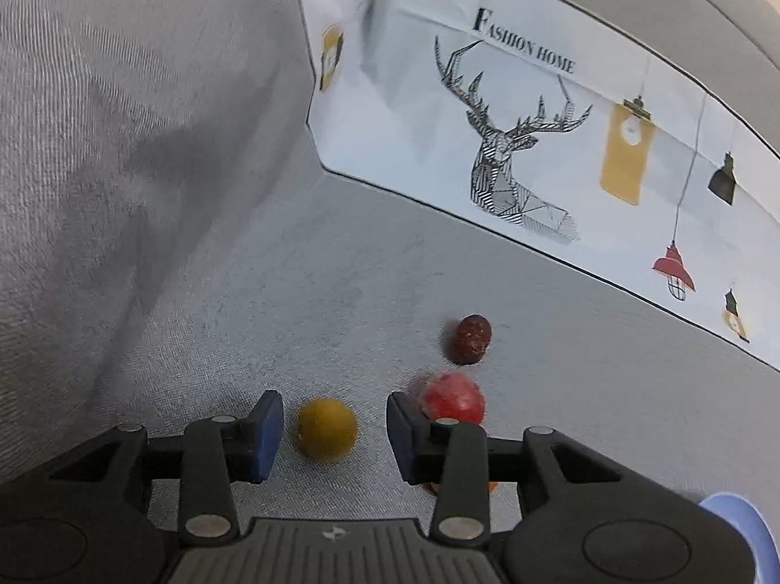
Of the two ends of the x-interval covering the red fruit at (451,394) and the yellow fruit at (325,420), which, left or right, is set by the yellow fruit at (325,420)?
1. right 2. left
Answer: 2
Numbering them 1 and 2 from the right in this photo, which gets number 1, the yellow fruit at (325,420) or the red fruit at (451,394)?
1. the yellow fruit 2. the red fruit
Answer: 2
